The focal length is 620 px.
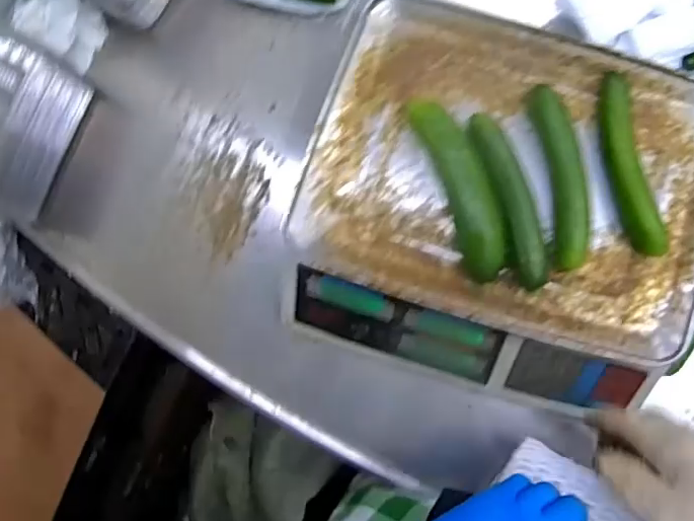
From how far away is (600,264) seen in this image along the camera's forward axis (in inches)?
17.96

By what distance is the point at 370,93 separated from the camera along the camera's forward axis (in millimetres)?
498

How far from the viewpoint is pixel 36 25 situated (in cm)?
64.7

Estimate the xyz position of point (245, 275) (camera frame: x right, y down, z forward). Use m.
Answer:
(-0.101, 0.017, 0.615)

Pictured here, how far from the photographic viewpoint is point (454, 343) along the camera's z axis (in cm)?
52.1

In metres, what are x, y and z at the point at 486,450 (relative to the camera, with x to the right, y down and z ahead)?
(0.126, 0.188, 0.573)

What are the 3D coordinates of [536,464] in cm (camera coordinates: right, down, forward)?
(12.9, 15.2, 41.9)

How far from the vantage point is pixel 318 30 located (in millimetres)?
634

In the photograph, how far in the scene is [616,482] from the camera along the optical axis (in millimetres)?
363

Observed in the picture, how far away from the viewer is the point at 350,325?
1.813 ft

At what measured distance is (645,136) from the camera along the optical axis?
46.1 cm

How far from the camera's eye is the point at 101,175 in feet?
2.118

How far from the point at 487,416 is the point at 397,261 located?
0.195 metres

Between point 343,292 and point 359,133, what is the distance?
0.433 ft
